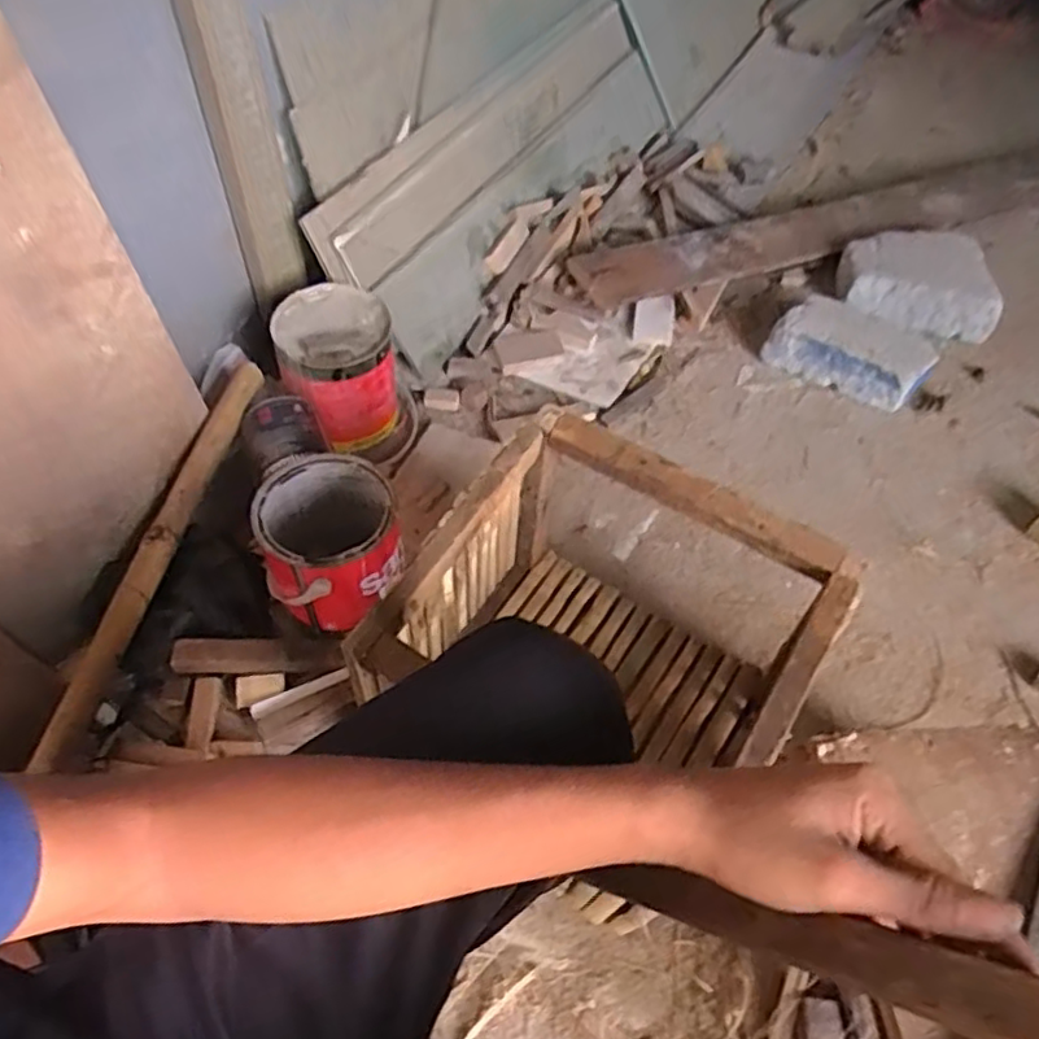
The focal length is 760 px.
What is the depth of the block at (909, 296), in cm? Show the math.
Edges: (840, 255), (1003, 314)
Real size: about 26.4 cm
Size in pixels = sqrt((1003 - 840)^2 + (314 - 255)^2) = 173 px
Distance = focal length * real size / size in pixels = 760 * 26.4 / 173 = 116.0 cm
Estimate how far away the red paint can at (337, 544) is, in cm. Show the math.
Edges: (327, 453), (327, 635)
Real size: about 20.3 cm
Size in pixels = 635 - 453 = 182 px
Distance = focal length * real size / size in pixels = 760 * 20.3 / 182 = 84.8 cm
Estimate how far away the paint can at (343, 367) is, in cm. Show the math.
Edges: (339, 283), (339, 453)
Real size: about 23.2 cm
Size in pixels = 453 - 283 = 170 px
Distance = focal length * real size / size in pixels = 760 * 23.2 / 170 = 103.7 cm
